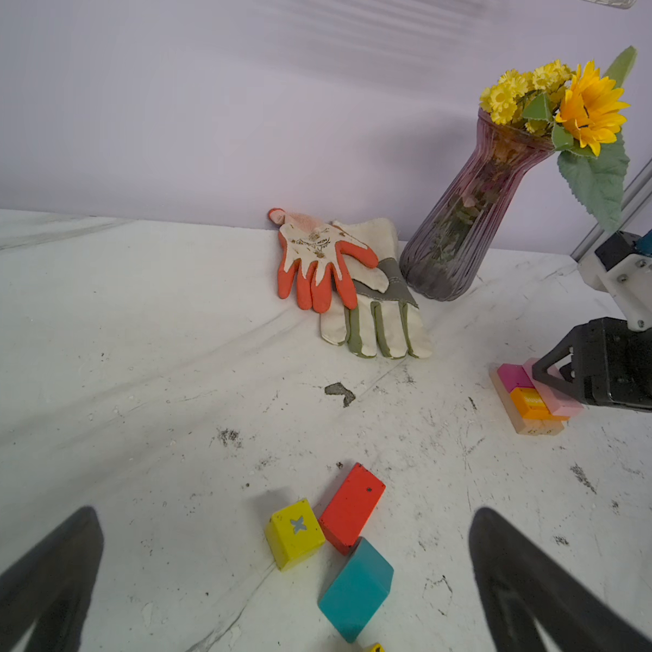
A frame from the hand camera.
Question: After a 90-degree counterclockwise rotation of the image, is the orange block near (531, 403) positioned below or above the red bar?
Answer: Above.

Question: When the grey cross and the orange block near (531, 403) are slid together sideways, which edge of the orange block near (531, 403) makes contact, left or right?
Answer: Left.

Question: Would it be accurate to say the grey cross is farther from the camera than the orange block near (531, 403)?
Answer: No.

Question: In OpenGL-style texture coordinates with v = 0 at the bottom of the image, which has the greater v, the orange block near (531, 403) or the grey cross?
Answer: The orange block.

Question: If the photo is revealed on screen with an upward wipe, which of the orange block near (531, 403) or the grey cross shows up first?
Answer: The grey cross.

Question: Would it be a mistake to say the orange block near (531, 403) is farther from the camera than the grey cross?
Answer: No.

